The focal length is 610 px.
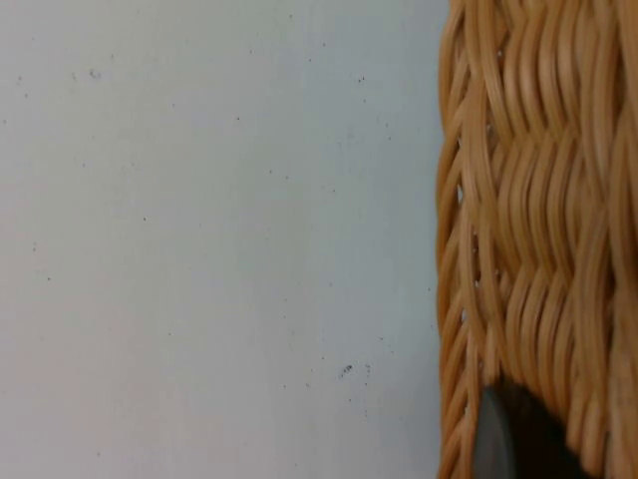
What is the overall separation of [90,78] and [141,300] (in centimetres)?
7.5

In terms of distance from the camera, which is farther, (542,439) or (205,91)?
(205,91)

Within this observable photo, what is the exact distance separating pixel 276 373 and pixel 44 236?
0.10m

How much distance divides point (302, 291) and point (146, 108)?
9.1 centimetres

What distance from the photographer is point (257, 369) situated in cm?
23.5

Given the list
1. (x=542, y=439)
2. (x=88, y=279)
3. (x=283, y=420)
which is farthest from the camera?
(x=283, y=420)

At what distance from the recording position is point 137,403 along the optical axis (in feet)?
0.69

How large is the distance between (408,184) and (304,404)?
0.11m

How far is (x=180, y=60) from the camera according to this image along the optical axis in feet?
0.71

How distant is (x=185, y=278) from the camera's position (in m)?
0.22

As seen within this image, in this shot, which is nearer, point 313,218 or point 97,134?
point 97,134

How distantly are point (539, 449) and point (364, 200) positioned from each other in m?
0.18

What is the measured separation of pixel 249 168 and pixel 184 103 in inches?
1.30

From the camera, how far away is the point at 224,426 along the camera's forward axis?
22.8 cm

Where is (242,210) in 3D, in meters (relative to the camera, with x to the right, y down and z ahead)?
(-0.030, -0.015, 0.231)

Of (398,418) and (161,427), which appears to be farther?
(398,418)

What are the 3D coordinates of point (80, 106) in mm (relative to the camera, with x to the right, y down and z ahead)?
(-78, -46, 199)

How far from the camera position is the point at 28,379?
19.1 cm

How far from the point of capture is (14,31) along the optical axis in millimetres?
188

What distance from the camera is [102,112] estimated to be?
20.2 centimetres

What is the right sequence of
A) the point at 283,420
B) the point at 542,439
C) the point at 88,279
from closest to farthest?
the point at 542,439 < the point at 88,279 < the point at 283,420

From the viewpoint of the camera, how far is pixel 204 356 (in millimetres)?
223

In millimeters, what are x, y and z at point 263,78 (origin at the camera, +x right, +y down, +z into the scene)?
(-23, -66, 235)
